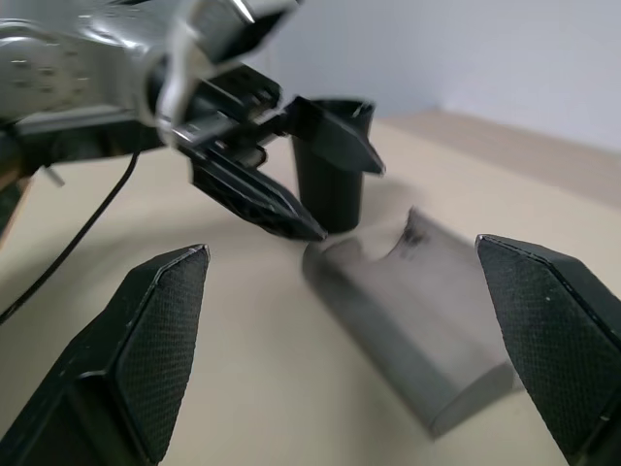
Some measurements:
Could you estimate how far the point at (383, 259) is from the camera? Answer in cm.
Its depth is about 32.5 cm.
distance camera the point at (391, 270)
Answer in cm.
Depth: 30.9 cm.
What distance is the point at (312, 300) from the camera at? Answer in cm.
I'd say 28.3 cm.
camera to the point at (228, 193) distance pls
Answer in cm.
19.2 cm or so.
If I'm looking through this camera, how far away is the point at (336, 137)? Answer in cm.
25.8 cm.
